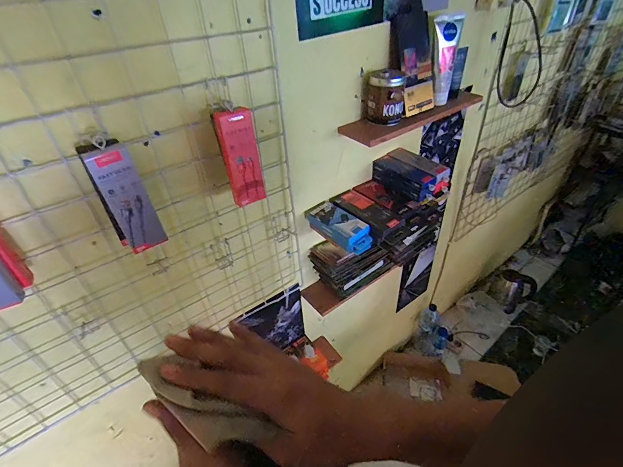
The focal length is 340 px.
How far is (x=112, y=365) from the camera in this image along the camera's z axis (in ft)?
2.196

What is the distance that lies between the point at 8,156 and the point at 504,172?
139.4cm

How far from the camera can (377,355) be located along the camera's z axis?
5.121ft

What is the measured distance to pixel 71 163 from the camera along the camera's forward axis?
17.97 inches

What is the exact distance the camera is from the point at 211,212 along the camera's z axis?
63.6 cm

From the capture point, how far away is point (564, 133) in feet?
5.053

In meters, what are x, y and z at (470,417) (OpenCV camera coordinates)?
(0.682, 0.791, 1.454)

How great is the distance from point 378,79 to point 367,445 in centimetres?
63.0

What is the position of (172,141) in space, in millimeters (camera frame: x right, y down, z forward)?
(-219, -144, 534)

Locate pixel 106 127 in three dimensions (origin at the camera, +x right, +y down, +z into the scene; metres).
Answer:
(-0.282, -0.145, 0.465)

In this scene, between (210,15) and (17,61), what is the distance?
0.798 feet

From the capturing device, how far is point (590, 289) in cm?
202.5

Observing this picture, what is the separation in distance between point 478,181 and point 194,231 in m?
1.097

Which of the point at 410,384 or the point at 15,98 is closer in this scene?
the point at 15,98

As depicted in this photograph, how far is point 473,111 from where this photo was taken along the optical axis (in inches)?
42.30

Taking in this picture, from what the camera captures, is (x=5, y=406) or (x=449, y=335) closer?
(x=5, y=406)

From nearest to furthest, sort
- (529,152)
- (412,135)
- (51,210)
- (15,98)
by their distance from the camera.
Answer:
(15,98) < (51,210) < (412,135) < (529,152)

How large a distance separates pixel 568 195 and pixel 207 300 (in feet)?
7.066

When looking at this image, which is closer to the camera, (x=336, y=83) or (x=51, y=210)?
(x=51, y=210)

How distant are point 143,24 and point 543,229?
7.754 ft

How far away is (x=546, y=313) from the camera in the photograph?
179.8 centimetres

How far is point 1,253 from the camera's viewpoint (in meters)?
0.424

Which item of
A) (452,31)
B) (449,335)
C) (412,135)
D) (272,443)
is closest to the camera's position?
(272,443)
